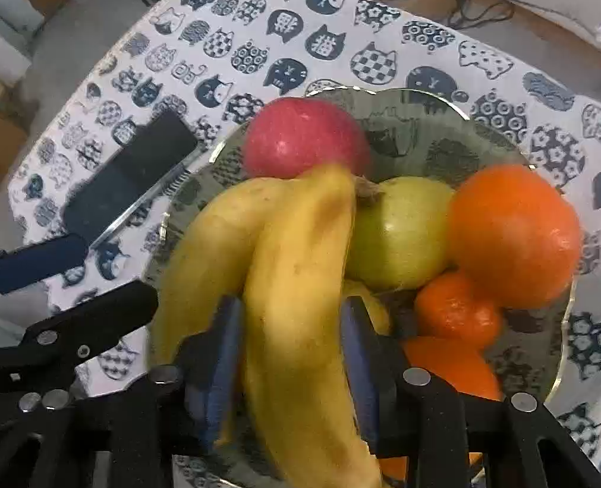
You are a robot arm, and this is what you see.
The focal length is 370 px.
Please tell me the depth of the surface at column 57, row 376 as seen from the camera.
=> 8.8 cm
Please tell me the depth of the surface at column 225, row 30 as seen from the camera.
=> 32.5 cm
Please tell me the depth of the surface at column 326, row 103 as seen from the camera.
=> 19.1 cm
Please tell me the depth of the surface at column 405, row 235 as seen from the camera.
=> 16.9 cm
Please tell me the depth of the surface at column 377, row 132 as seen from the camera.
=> 24.9 cm
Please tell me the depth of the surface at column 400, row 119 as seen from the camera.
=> 23.9 cm
